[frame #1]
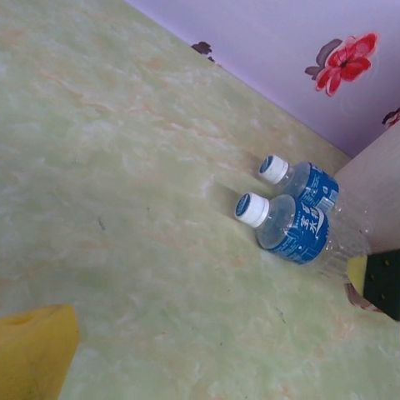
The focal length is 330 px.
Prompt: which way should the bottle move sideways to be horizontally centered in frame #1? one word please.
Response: left

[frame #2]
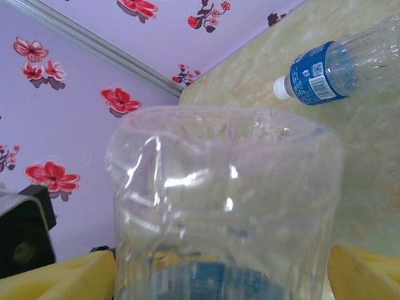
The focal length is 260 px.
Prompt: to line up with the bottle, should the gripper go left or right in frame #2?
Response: right

